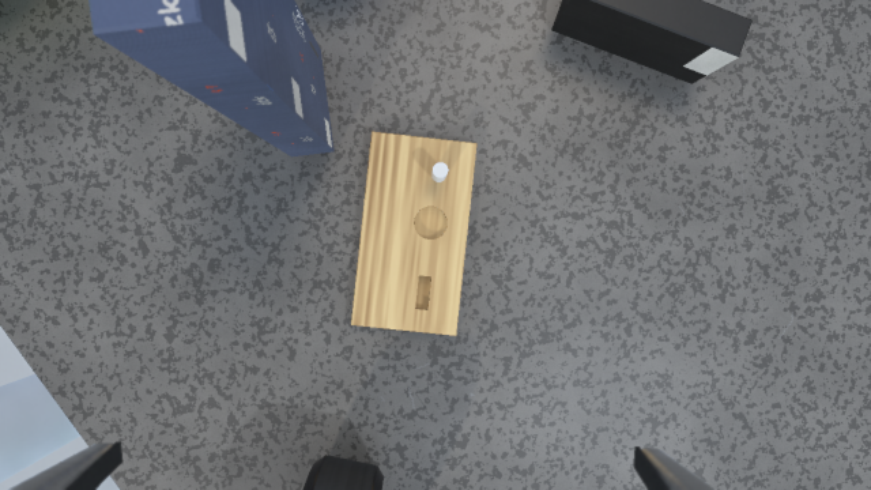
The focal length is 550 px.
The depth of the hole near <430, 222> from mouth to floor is 0.5 centimetres.
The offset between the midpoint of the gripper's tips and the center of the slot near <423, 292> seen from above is 1.5 centimetres.
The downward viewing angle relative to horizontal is 88°.
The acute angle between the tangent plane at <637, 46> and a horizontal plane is 90°.
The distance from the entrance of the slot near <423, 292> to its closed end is 0.6 centimetres.
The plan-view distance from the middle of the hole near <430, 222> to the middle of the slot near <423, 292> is 3.8 centimetres.
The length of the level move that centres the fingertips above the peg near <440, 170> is 7.7 centimetres.
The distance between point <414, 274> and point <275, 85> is 13.8 centimetres.
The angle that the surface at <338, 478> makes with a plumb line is 14°.
